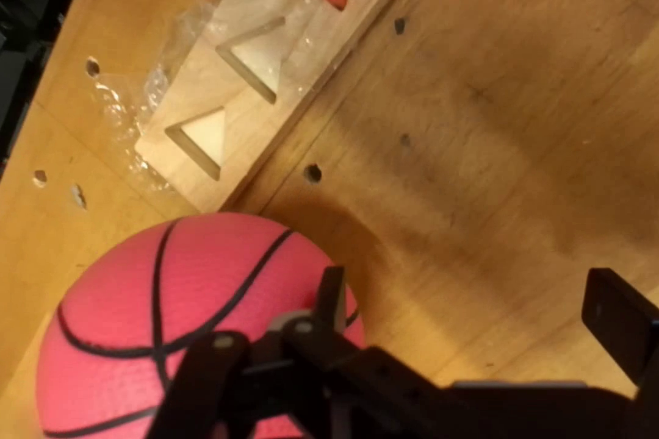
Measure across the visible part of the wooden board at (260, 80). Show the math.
Actual size: about 5.5 cm
Endpoints: (201, 34), (300, 111)
Apparent size = sqrt((300 - 201)^2 + (111 - 34)^2) = 125 px
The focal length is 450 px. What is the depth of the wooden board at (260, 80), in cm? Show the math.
Depth = focal length * actual size / apparent size = 450 * 5.5 / 125 = 19.8 cm
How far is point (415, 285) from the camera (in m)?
0.22
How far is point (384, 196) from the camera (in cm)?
20.8
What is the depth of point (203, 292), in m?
0.15
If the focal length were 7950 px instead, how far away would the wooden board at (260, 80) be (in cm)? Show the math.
Depth = focal length * actual size / apparent size = 7950 * 5.5 / 125 = 349.8 cm
